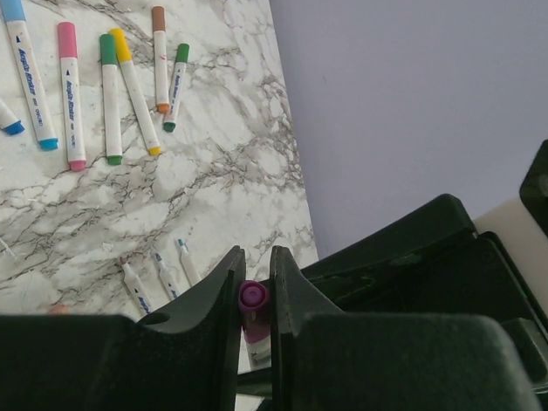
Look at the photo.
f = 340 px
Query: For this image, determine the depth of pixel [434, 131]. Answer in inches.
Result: 25.6 in
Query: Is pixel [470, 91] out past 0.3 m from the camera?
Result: yes
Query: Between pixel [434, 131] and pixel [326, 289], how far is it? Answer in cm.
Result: 58.7 cm
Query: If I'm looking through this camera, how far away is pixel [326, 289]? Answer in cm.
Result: 16.7 cm
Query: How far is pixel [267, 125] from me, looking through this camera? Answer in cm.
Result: 61.6 cm
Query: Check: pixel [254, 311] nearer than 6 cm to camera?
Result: no
